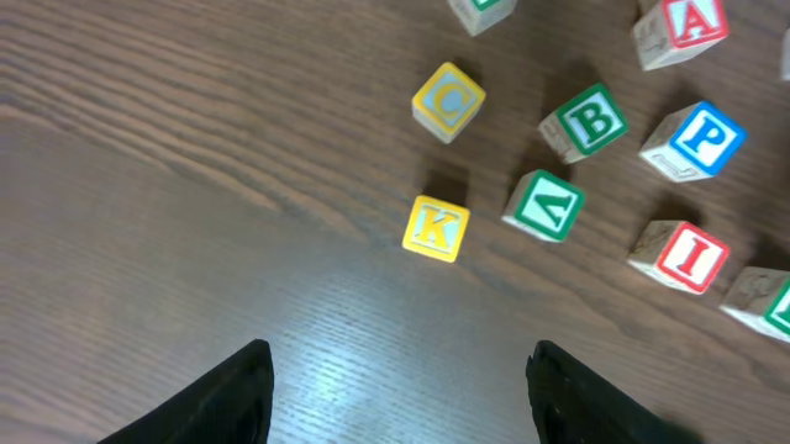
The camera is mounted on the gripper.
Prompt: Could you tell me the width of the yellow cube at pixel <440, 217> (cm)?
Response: Roughly 2.9 centimeters.

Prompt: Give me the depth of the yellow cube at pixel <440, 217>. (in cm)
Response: Roughly 21.7 centimeters.

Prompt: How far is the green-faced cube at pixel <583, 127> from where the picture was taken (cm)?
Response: Roughly 21.3 centimeters.

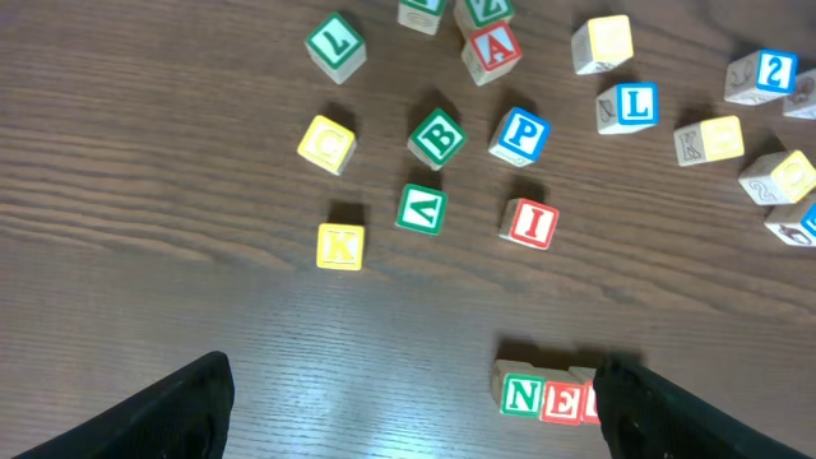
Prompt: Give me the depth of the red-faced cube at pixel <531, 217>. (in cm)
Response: Roughly 29.2 centimeters.

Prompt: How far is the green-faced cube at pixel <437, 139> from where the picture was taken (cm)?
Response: Roughly 28.7 centimeters.

